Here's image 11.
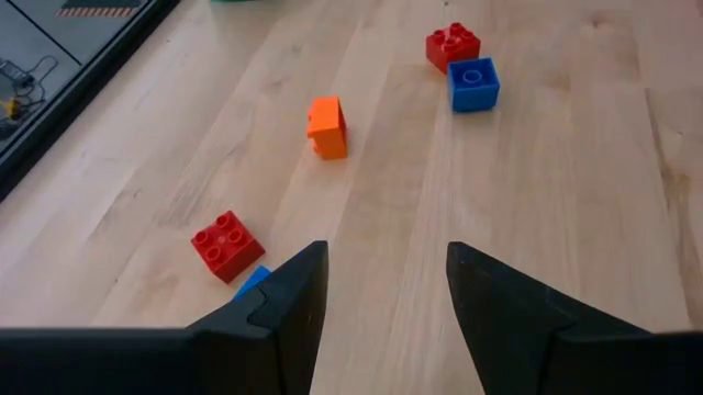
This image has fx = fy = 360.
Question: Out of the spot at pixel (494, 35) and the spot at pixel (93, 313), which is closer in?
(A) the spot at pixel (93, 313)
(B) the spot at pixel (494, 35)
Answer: (A)

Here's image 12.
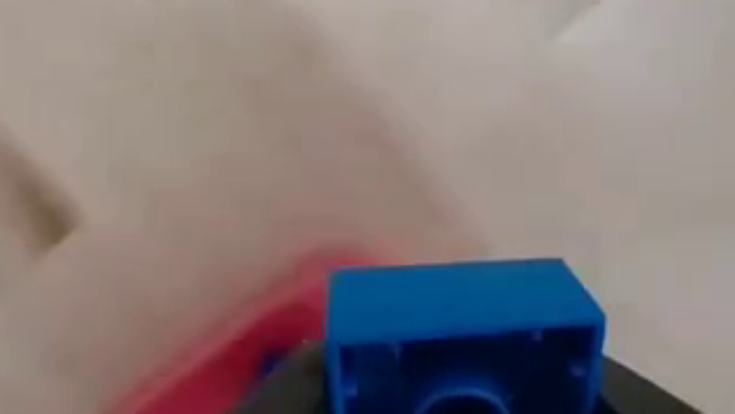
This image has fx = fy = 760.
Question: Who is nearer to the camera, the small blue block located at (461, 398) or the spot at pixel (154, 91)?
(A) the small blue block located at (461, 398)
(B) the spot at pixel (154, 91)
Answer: (A)

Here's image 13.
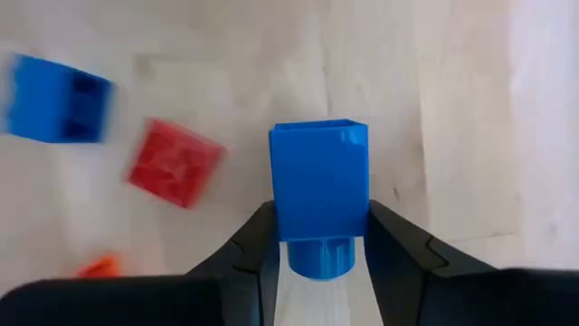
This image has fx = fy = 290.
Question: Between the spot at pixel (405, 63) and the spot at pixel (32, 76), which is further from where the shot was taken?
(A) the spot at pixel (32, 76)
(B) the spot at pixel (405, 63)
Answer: (B)

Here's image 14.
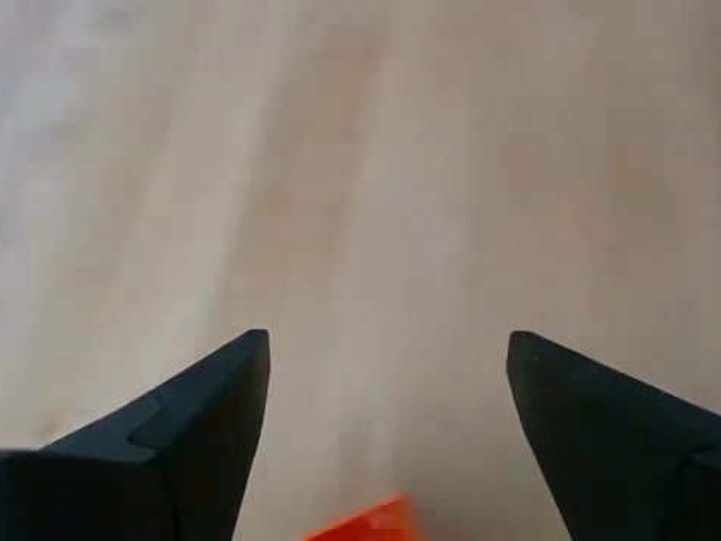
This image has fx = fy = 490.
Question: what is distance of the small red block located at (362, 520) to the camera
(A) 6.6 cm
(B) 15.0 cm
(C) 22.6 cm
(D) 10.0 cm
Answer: (B)

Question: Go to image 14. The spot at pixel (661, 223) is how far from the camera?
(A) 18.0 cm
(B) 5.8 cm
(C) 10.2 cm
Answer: (A)

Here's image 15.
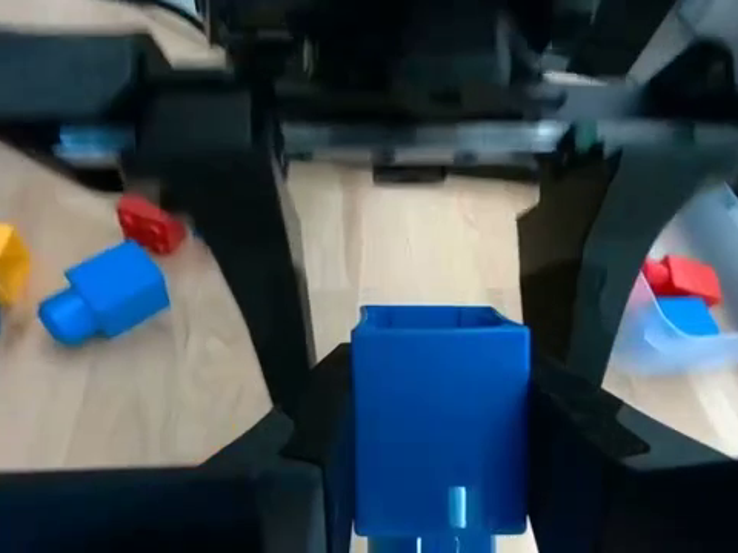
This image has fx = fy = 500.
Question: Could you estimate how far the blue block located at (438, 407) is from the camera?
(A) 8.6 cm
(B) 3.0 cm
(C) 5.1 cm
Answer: (A)

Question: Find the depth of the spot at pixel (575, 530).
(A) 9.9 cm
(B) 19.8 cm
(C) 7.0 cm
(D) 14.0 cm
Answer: (C)

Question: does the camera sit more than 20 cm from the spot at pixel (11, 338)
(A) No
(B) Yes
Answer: (B)

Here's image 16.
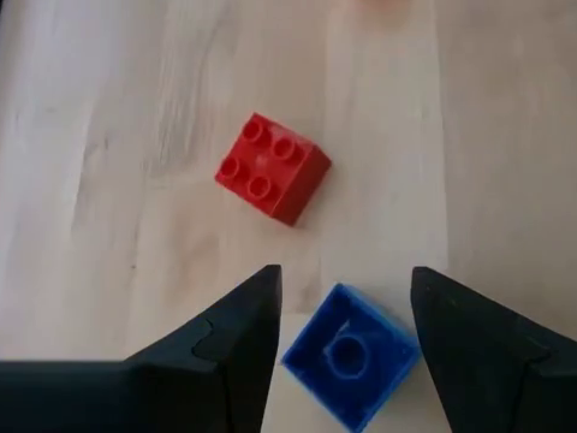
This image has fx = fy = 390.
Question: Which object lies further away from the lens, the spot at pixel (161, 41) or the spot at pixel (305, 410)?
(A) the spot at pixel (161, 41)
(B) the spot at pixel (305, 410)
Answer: (A)

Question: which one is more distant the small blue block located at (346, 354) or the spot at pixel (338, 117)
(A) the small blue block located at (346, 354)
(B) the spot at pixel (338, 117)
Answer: (B)

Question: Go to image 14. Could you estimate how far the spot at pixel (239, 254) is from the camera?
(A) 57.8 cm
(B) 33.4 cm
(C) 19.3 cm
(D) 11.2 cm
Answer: (C)

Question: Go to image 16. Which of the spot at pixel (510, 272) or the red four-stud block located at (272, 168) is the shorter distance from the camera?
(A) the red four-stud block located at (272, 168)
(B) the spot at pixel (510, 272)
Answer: (B)

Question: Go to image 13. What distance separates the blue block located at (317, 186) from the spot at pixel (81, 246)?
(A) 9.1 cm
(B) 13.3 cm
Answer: (B)

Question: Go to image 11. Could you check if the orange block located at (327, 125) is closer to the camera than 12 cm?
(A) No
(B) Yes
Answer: (A)

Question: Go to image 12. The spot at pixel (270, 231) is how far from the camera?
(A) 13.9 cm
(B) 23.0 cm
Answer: (B)

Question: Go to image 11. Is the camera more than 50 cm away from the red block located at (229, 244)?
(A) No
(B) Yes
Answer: (A)

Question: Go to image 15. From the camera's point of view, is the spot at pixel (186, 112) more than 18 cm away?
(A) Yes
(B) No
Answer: (B)

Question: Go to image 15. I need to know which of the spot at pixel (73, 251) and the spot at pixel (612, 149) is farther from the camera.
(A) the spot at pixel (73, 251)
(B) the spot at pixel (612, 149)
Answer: (A)

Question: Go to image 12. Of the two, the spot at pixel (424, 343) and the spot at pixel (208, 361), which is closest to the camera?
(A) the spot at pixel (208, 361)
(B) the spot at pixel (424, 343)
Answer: (B)

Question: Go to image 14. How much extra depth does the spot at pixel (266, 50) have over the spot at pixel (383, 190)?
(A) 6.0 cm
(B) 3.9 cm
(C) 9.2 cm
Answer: (B)

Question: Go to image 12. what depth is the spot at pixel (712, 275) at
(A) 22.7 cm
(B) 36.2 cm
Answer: (A)

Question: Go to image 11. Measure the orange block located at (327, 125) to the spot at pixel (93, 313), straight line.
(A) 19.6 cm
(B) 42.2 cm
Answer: (A)

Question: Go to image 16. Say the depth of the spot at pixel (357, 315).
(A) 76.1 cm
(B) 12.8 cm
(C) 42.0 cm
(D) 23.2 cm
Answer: (B)

